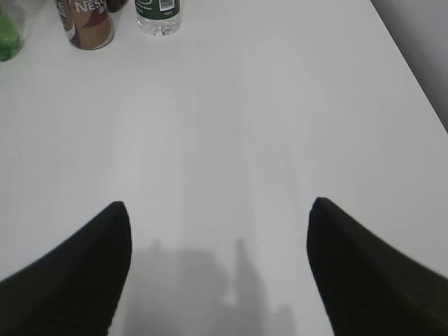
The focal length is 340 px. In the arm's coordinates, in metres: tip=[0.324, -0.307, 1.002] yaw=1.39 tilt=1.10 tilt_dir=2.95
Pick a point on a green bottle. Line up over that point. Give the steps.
Green bottle: pixel (10, 36)
Where the gripper would land: (216, 334)
Error right in the picture ~ -0.238 m
Error up in the picture ~ 0.305 m
Picture right, in the arm's axes = (cos(yaw), sin(yaw)) = (cos(1.39), sin(1.39)) = (0.180, 0.984)
Picture up, in the arm's axes = (-sin(yaw), cos(yaw)) = (-0.984, 0.180)
Move = error right * picture right + error up * picture up = -0.238 * (0.180, 0.984) + 0.305 * (-0.984, 0.180) = (-0.343, -0.179) m
Target = tip + move = (0.324, -0.307) + (-0.343, -0.179) = (-0.019, -0.486) m
Distance to move = sqrt((-0.343)**2 + (-0.179)**2) = 0.387 m
Lined up to begin with (within 0.02 m)? 0.387 >= 0.02, so no
